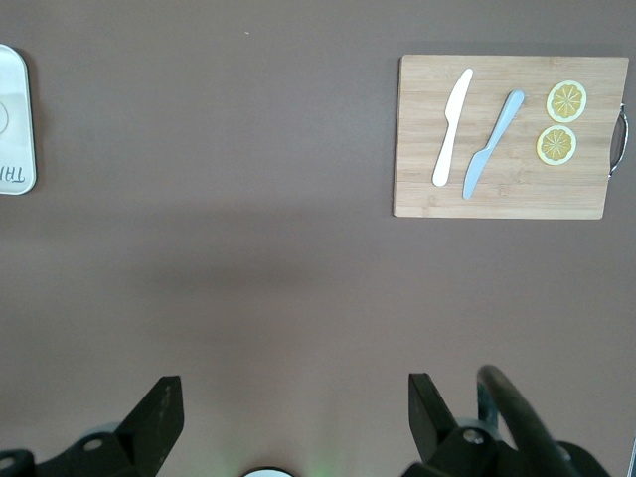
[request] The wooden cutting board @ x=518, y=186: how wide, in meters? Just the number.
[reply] 0.325
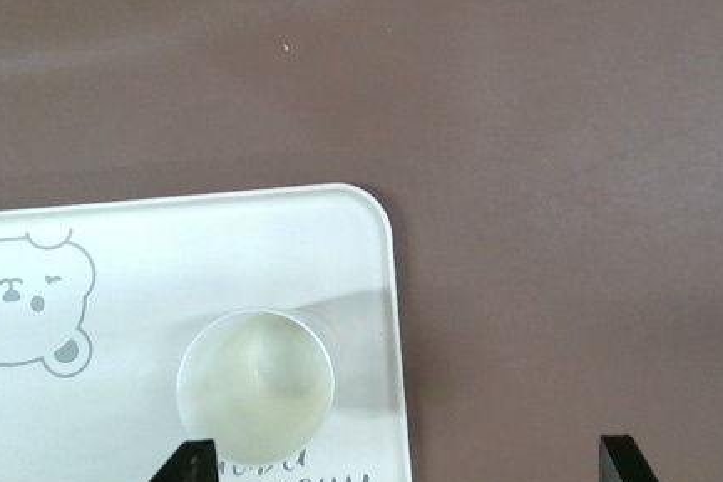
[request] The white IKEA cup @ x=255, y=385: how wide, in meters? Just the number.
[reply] 0.089
